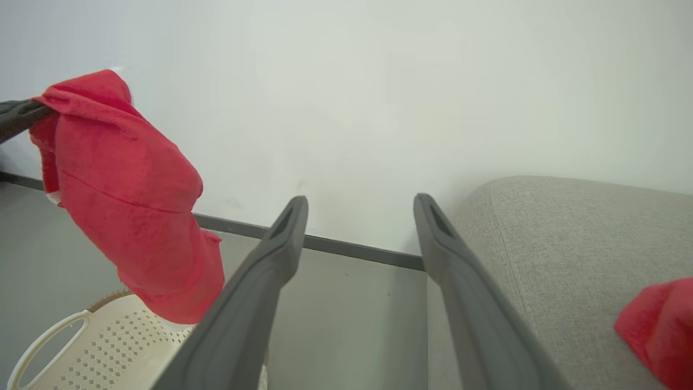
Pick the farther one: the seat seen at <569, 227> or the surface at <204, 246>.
Comparing the seat seen at <569, 227> with the surface at <204, 246>, the object at greater depth is the surface at <204, 246>.
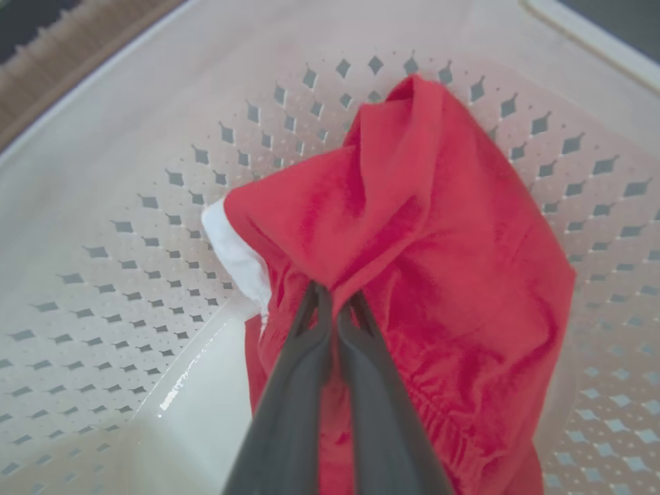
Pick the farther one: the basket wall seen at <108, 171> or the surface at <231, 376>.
Comparing the basket wall seen at <108, 171> with the surface at <231, 376>, the object at greater depth is the surface at <231, 376>.
